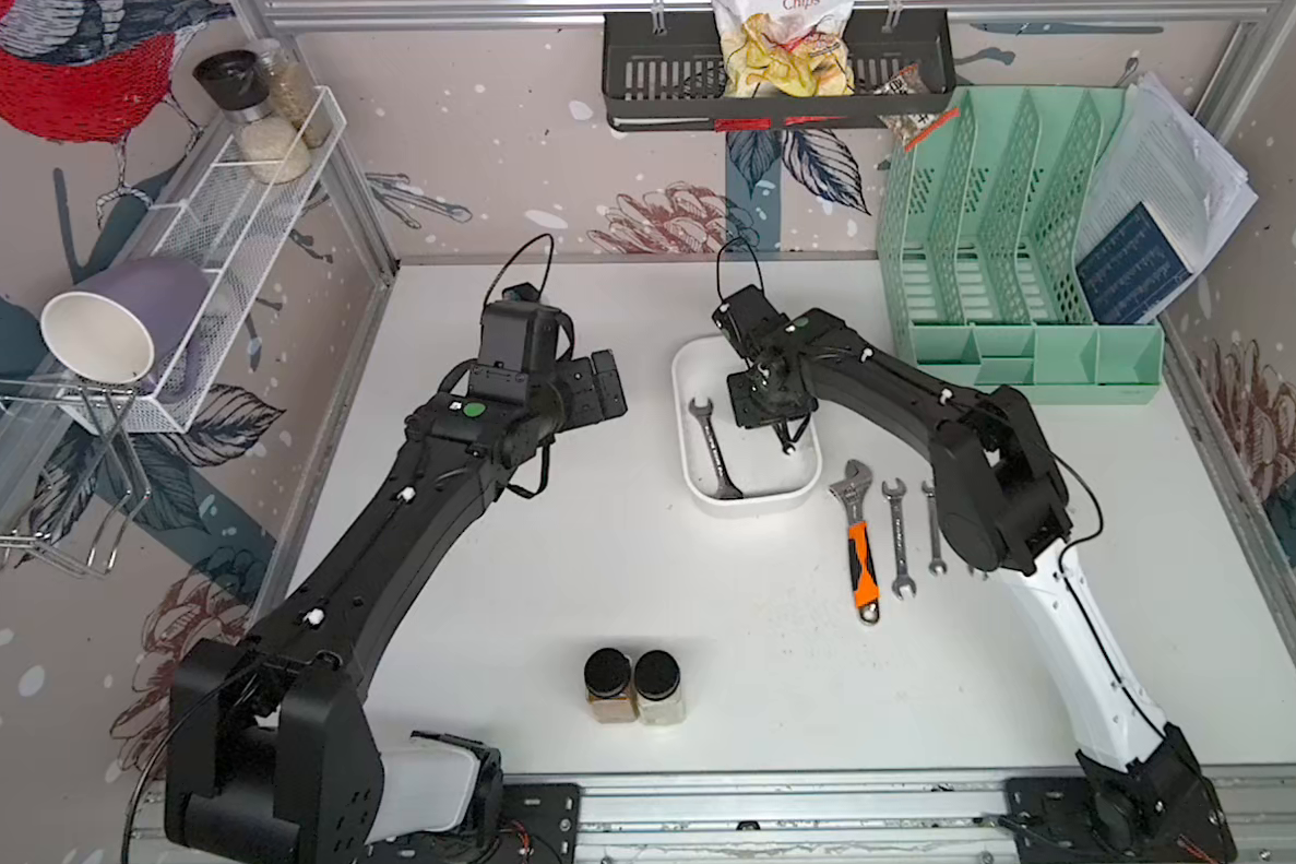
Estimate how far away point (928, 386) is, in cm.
68.1
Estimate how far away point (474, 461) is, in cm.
55.9
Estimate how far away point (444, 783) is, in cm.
60.9
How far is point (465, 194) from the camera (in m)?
1.20
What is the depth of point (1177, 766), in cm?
65.6
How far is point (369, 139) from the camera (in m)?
1.12
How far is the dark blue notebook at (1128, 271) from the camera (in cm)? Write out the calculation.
Edge pixels: (1092, 305), (1165, 237)
Actual span ≈ 12.5 cm
Apparent span = √((1165 − 1092)² + (305 − 237)²) = 100 px
Focal length ≈ 790 px
Distance from the camera = focal length × actual span ÷ apparent span = 790 × 12.5 ÷ 100 = 98.8 cm
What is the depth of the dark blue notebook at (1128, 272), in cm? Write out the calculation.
Edge pixels: (1099, 241), (1157, 303)
Actual span ≈ 11.9 cm
Apparent span = √((1157 − 1099)² + (303 − 241)²) = 85 px
Distance from the camera = focal length × actual span ÷ apparent span = 790 × 11.9 ÷ 85 = 110.6 cm
